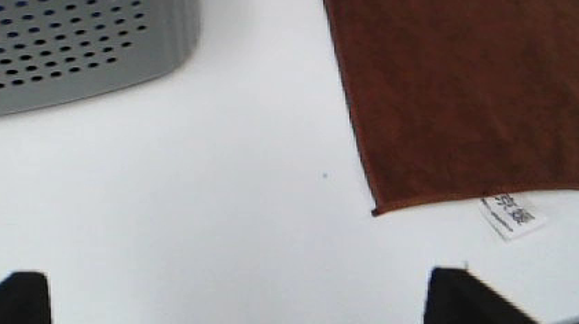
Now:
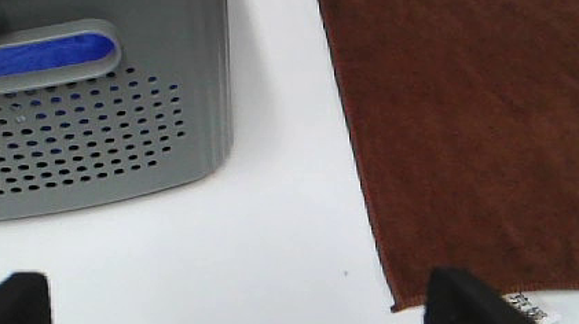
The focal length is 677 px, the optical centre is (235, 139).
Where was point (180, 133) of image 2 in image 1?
[141, 27]
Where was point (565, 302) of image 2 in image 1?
[553, 203]
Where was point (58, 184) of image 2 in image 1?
[7, 85]
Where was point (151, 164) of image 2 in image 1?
[111, 61]
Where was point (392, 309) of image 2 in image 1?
[374, 213]
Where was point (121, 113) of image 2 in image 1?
[71, 7]
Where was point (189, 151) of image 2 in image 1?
[152, 46]
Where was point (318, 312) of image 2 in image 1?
[294, 217]
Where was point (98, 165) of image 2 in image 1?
[50, 64]
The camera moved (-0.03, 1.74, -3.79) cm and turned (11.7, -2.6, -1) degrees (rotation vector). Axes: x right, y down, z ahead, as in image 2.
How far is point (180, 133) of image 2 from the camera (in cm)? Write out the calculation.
In image 1: (141, 27)
Lens distortion: small
With the camera's turn undone = (141, 27) rotated by (-11.7, 2.6, 1) degrees = (174, 165)
Shift in y = 165 - 133 = 32 px
Pixels from centre = 165 - 139 = 26 px
Depth = (focal length · move down - pixels from centre · move ahead) / shift = (677 · 1.74 - 26 · (-3.79)) / 32 = (1177.98 - (-98.54)) / 32 = 1276.52 / 32 = 39.9 cm
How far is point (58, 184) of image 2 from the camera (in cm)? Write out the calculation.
In image 1: (7, 85)
Lens distortion: small
With the camera's turn undone = (7, 85) rotated by (-11.7, 2.6, 1) degrees = (40, 220)
Shift in y = 220 - 184 = 36 px
Pixels from centre = 220 - 139 = 81 px
Depth = (focal length · move down - pixels from centre · move ahead) / shift = (677 · 1.74 - 81 · (-3.79)) / 36 = (1177.98 - (-306.99)) / 36 = 1484.97 / 36 = 41.2 cm
